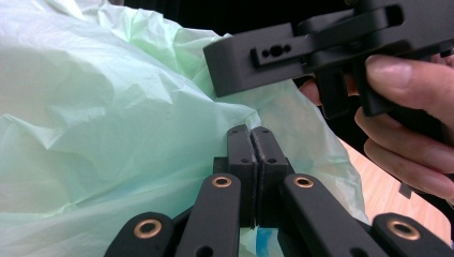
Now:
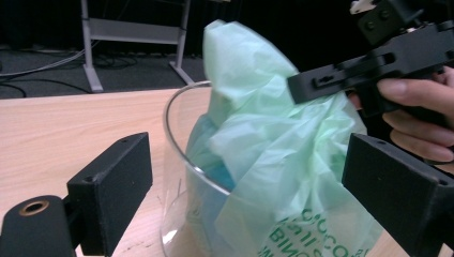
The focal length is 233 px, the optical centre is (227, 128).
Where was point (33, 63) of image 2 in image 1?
out of view
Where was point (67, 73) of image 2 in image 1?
out of view
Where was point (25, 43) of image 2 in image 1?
out of view
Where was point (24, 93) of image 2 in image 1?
out of view
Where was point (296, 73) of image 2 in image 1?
moved
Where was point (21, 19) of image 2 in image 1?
out of view
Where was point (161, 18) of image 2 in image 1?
out of view
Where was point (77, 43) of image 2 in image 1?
out of view
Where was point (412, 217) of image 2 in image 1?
on the gripper
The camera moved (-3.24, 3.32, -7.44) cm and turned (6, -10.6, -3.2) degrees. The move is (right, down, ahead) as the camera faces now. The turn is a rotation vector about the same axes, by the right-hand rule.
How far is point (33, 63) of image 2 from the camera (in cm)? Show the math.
Match in image 1: out of view, so can't triangulate
Depth by eye ≈ 167.0 cm
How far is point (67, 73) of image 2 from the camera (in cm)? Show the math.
Match in image 1: out of view, so can't triangulate
Depth by eye ≈ 171.2 cm
